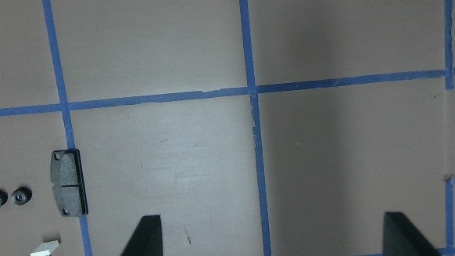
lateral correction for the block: left
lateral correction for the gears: left
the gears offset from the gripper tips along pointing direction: 302 mm
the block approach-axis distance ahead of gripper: 292 mm
